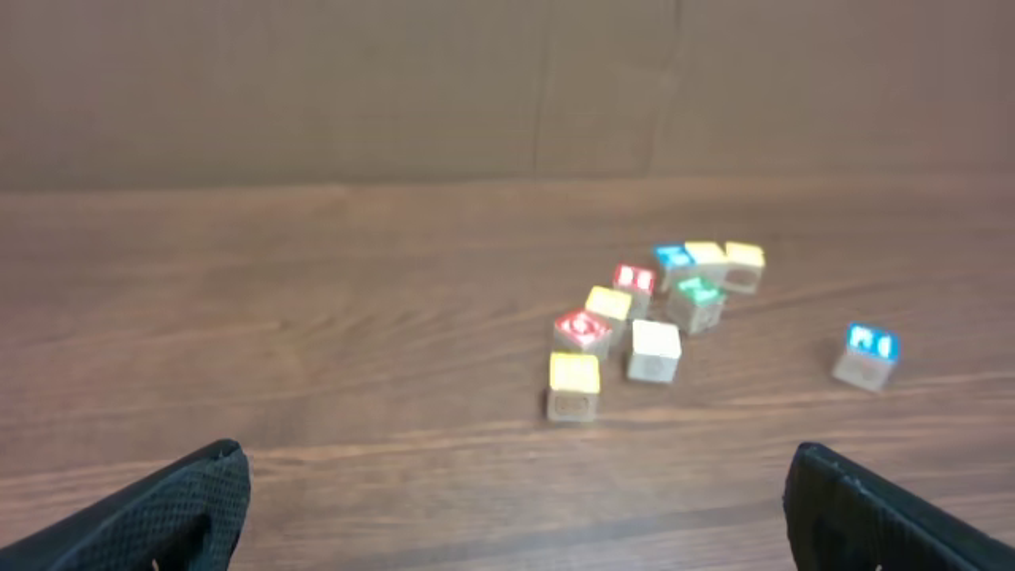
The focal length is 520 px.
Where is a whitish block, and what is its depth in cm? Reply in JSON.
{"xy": [573, 395], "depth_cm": 31.2}
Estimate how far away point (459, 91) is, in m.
0.568
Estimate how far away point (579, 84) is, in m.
0.585
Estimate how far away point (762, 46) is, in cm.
59.4
